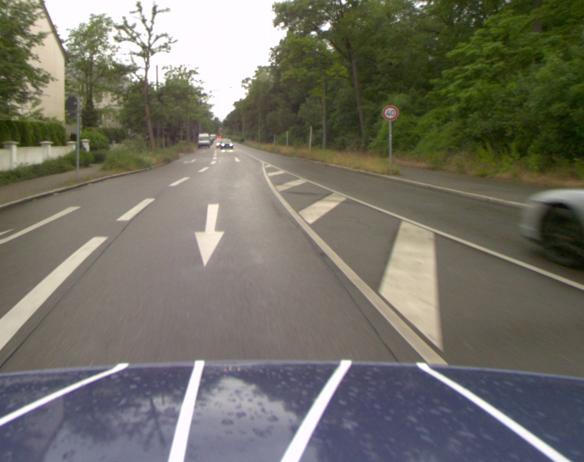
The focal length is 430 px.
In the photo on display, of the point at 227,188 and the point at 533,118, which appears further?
the point at 533,118

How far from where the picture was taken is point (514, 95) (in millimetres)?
20699

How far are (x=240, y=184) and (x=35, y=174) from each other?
884 centimetres

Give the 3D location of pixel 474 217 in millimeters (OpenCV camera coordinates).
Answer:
(3529, -368, 9926)

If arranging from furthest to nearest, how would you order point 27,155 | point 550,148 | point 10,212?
point 550,148 > point 27,155 > point 10,212

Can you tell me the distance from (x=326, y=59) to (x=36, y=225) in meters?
37.4

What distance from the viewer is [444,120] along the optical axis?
98.2 feet

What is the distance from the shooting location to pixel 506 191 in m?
14.8

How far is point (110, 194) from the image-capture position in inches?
488

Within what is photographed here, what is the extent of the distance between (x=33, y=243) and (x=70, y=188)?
728cm

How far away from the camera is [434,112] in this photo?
30138 mm

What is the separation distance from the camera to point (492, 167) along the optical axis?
20.0 m

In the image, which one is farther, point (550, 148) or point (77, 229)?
point (550, 148)

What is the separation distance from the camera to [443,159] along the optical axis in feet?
75.7

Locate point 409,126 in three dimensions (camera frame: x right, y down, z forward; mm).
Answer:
(7547, -7111, 30598)

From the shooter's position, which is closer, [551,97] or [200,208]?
[200,208]

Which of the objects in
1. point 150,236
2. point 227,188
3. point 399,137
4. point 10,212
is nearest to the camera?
point 150,236

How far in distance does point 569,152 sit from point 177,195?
14.4m

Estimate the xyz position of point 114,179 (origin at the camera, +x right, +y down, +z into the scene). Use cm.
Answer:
(-733, -197, 1667)

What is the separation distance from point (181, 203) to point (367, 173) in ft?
34.8

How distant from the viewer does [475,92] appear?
21.4 m

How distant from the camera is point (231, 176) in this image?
17550 mm

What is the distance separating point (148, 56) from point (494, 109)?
22.2 m
